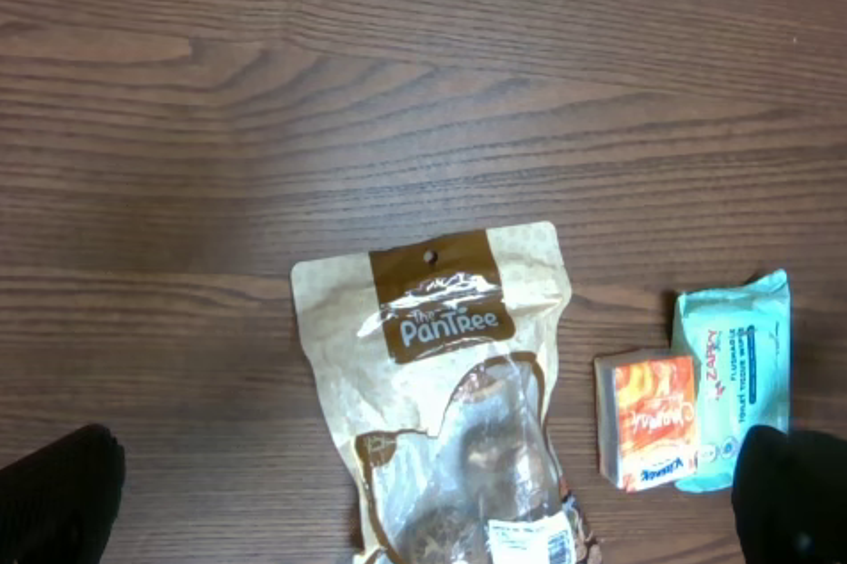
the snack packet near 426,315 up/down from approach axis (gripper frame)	down: 9 centimeters
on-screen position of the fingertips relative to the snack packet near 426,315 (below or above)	below
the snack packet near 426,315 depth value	31 centimeters
